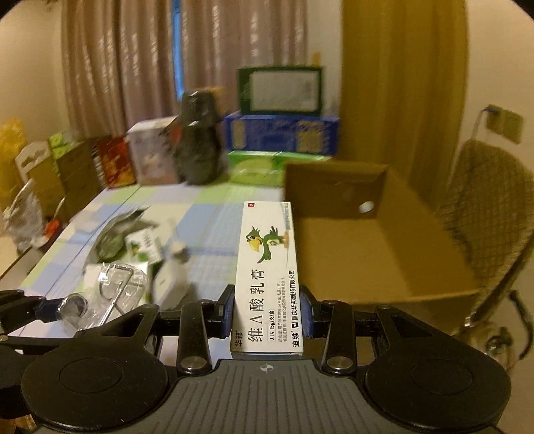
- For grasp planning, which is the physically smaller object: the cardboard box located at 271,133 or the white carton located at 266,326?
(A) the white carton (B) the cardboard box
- A
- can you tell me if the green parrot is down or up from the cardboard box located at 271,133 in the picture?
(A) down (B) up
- A
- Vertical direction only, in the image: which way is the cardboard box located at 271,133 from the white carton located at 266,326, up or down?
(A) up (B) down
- A
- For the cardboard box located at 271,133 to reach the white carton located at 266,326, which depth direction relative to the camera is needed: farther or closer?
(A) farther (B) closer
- B
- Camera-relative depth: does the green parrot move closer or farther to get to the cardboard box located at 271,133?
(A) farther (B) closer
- A
